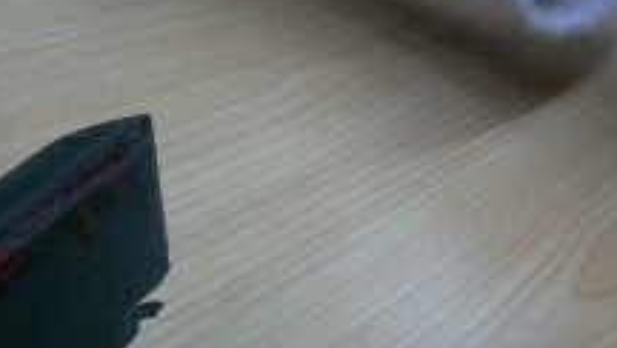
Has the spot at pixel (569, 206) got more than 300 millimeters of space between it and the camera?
No
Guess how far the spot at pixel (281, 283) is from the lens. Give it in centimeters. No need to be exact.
Roughly 16 centimeters
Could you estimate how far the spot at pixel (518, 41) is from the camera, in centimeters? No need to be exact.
Roughly 25 centimeters
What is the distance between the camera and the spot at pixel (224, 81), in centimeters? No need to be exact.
Roughly 24 centimeters
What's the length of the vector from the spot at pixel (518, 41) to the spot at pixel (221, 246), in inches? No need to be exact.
Roughly 6 inches
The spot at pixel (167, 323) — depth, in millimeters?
Roughly 156 millimeters
